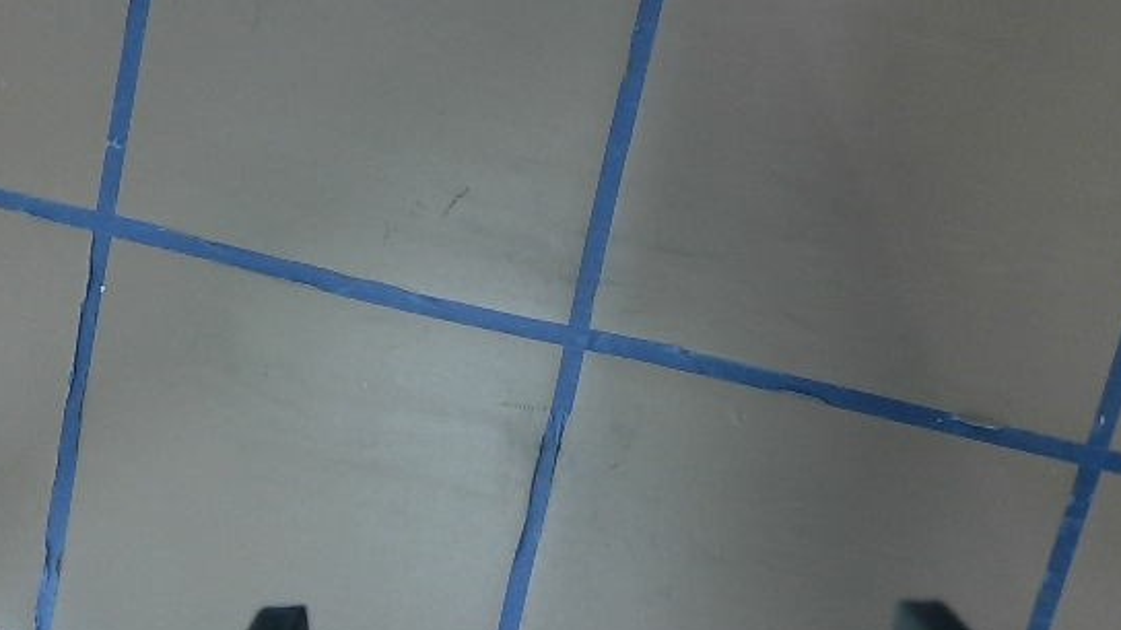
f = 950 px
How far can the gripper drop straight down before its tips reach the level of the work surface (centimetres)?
29.6 centimetres
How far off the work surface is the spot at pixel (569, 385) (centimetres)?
0.0 centimetres
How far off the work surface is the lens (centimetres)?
44.8 centimetres
